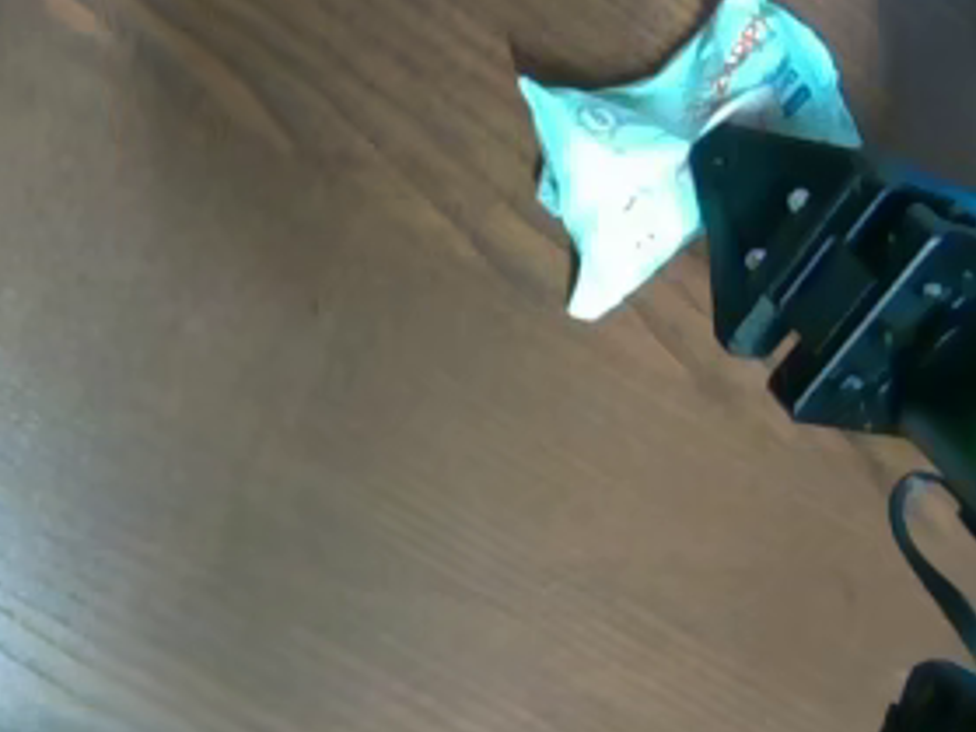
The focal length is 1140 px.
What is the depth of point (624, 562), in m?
0.392
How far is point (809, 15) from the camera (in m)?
0.411
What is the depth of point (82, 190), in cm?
35.0
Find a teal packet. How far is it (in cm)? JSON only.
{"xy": [750, 75], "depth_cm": 37.9}
